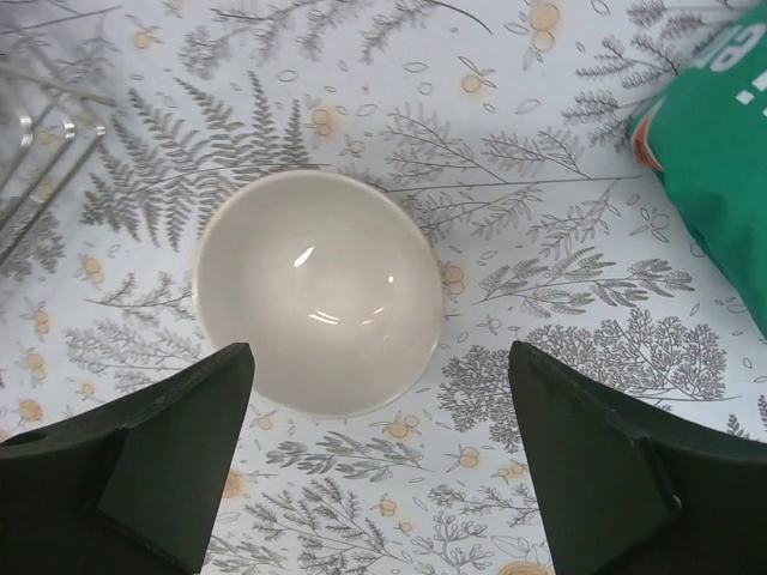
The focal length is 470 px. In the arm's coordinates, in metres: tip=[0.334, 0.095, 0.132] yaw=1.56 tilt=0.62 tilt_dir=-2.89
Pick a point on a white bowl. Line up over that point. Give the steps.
White bowl: pixel (315, 272)
Going straight down, the gripper lands at: (415, 280)
Error right in the picture ~ -0.058 m
Error up in the picture ~ -0.002 m
Picture right, in the arm's axes = (cos(yaw), sin(yaw)) = (cos(1.56), sin(1.56)) = (0.011, 1.000)
Picture up, in the arm's axes = (-sin(yaw), cos(yaw)) = (-1.000, 0.011)
Move = error right * picture right + error up * picture up = -0.058 * (0.011, 1.000) + (-0.002) * (-1.000, 0.011) = (0.001, -0.058) m
New position = tip + move = (0.334, 0.095) + (0.001, -0.058) = (0.335, 0.037) m
Distance to move = sqrt(0.001**2 + (-0.058)**2) = 0.058 m
Lined up before moving (within 0.02 m)? 0.058 >= 0.02, so no
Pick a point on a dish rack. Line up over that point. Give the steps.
Dish rack: pixel (52, 126)
Going straight down, the gripper lands at: (415, 280)
Error right in the picture ~ -0.219 m
Error up in the picture ~ 0.078 m
Picture right, in the arm's axes = (cos(yaw), sin(yaw)) = (cos(1.56), sin(1.56)) = (0.011, 1.000)
Picture up, in the arm's axes = (-sin(yaw), cos(yaw)) = (-1.000, 0.011)
Move = error right * picture right + error up * picture up = -0.219 * (0.011, 1.000) + 0.078 * (-1.000, 0.011) = (-0.080, -0.218) m
New position = tip + move = (0.334, 0.095) + (-0.080, -0.218) = (0.254, -0.123) m
Distance to move = sqrt((-0.080)**2 + (-0.218)**2) = 0.232 m
Lined up before moving (within 0.02 m)? 0.232 >= 0.02, so no
